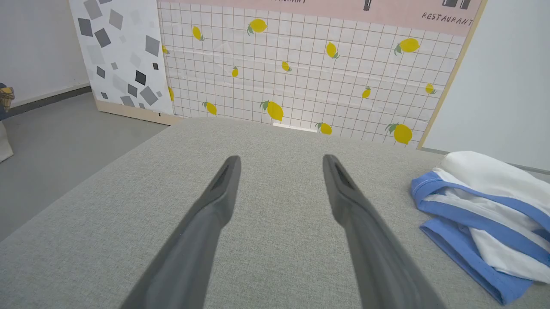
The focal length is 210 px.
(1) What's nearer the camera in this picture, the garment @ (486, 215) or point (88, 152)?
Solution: the garment @ (486, 215)
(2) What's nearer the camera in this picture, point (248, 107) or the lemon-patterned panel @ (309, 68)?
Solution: the lemon-patterned panel @ (309, 68)
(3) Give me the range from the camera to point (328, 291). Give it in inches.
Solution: approx. 8 inches
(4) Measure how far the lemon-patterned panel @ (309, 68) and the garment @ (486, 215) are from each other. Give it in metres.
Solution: approx. 0.78 metres
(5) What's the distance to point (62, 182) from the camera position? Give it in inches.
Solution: approx. 31 inches
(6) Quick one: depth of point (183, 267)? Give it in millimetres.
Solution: approx. 58 millimetres
